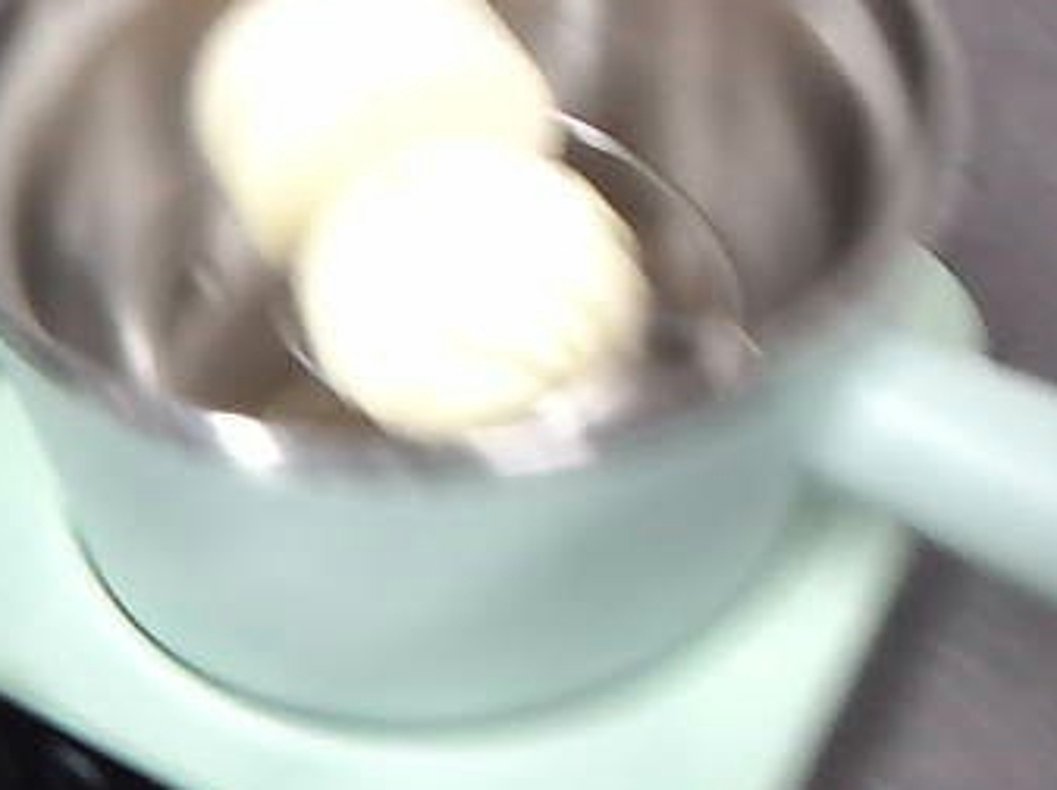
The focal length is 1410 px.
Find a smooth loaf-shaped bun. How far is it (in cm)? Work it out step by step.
Location: (346, 57)
Edges: (202, 149), (503, 24)
Apparent size = √((503 − 202)² + (149 − 24)²) = 326 px
Physical size ≈ 5.9 cm
Distance = focal length × physical size ÷ apparent size = 1410 × 5.9 ÷ 326 = 25.5 cm
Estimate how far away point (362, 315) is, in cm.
23.1
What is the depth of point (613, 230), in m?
0.24
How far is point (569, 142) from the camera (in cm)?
26.6
